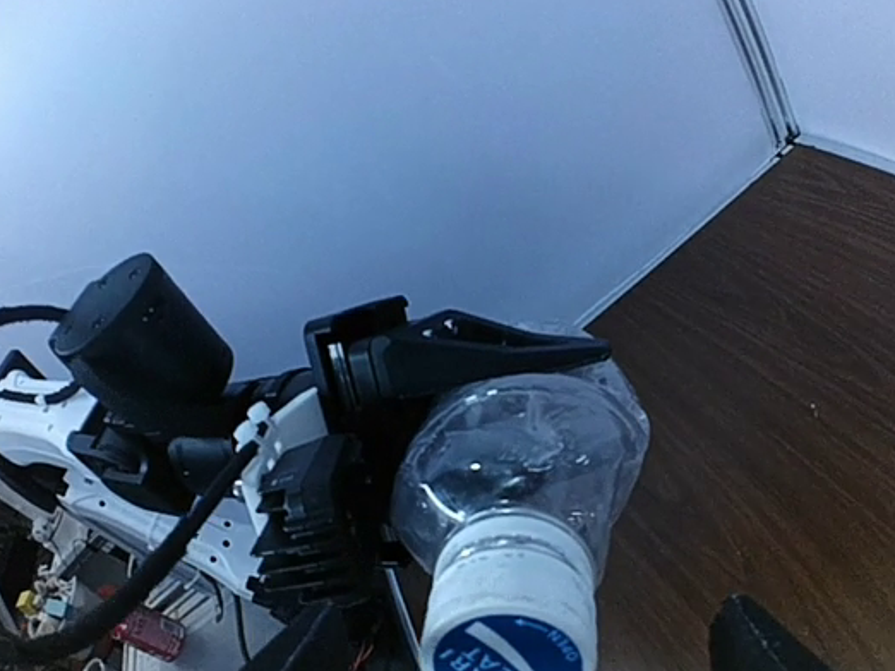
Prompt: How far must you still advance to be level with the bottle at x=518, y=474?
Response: About 0.04 meters along the axis.

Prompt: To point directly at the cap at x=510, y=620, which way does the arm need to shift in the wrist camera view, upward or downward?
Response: Looks like up.

